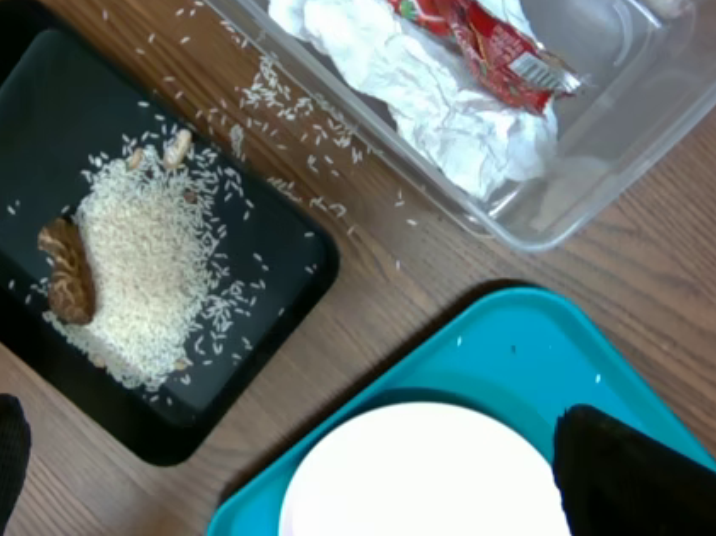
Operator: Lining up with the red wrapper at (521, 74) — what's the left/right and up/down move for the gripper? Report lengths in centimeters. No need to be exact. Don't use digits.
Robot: Twelve centimetres to the right; two centimetres up
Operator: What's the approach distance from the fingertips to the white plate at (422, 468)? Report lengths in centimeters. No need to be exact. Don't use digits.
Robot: Nineteen centimetres
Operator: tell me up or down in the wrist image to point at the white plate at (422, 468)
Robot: Down
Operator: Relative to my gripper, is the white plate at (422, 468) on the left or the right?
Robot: Right
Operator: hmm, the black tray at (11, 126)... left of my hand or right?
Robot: Left
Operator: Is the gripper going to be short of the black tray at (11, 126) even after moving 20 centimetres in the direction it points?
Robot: Yep
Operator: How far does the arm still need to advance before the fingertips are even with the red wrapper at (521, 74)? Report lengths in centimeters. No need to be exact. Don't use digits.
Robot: Twenty-four centimetres
